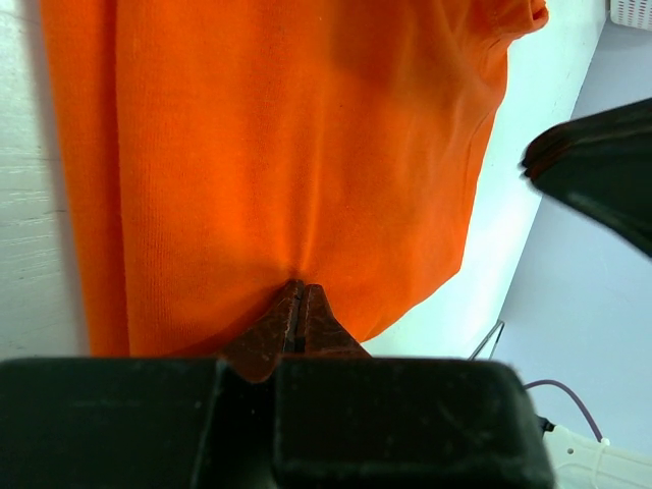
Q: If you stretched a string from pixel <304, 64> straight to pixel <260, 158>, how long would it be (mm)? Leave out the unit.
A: 32
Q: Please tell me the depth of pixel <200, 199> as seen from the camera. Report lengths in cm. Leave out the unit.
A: 10.0
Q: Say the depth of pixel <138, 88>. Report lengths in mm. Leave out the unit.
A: 81
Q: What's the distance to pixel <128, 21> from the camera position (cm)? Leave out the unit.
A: 7.6
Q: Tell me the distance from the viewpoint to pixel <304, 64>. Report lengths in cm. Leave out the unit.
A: 11.9
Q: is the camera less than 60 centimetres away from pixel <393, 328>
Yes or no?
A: Yes.
